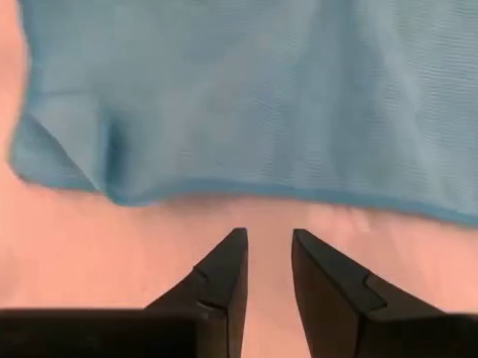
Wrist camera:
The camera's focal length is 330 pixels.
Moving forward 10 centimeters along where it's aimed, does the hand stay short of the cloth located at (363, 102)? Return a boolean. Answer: False
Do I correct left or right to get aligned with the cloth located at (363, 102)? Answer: right
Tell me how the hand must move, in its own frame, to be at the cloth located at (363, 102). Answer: 5.1 centimeters right, 3.6 centimeters up, 7.4 centimeters forward
